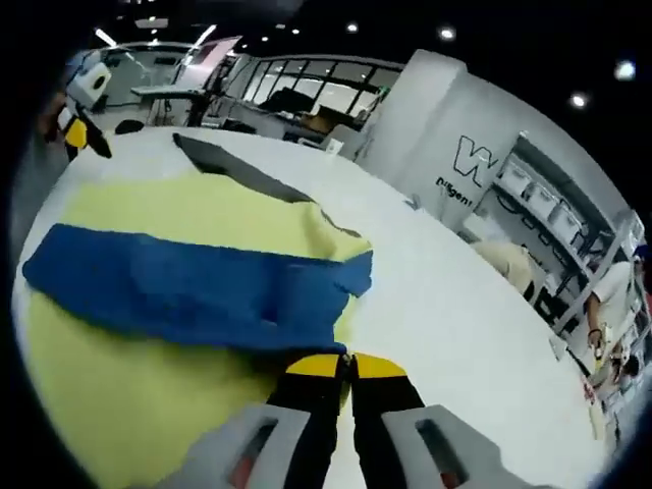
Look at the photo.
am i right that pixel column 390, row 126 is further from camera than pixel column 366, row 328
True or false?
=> true
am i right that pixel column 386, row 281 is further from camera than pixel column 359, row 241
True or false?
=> true
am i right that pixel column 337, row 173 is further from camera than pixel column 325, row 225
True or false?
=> true
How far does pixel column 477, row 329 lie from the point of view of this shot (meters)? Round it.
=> 0.29 meters
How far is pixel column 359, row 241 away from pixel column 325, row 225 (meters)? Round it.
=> 0.05 meters
